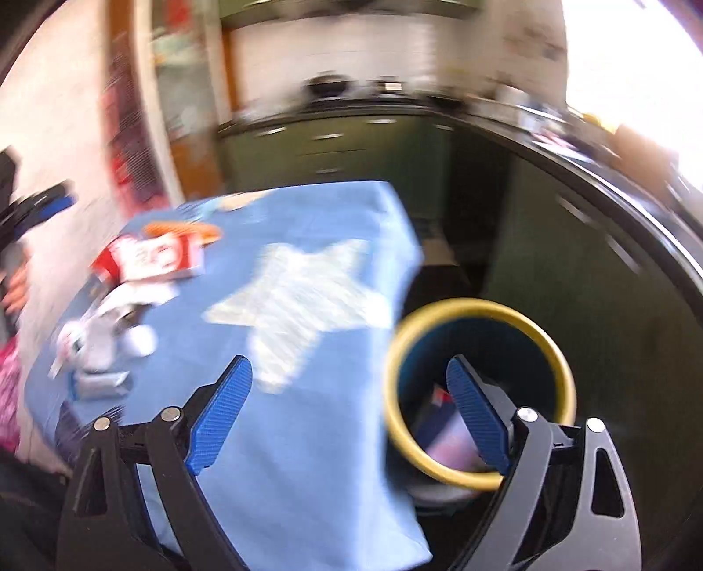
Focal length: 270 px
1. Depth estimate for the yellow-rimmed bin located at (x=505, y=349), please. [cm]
Its depth is about 31.7 cm.
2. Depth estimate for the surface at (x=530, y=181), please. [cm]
Its depth is about 61.3 cm.
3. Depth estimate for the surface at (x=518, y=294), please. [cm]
Its depth is about 77.4 cm.
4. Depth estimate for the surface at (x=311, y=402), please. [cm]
Its depth is about 19.8 cm.
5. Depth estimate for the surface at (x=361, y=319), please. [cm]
Its depth is about 25.9 cm.
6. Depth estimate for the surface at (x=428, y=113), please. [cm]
Its depth is about 129.4 cm.
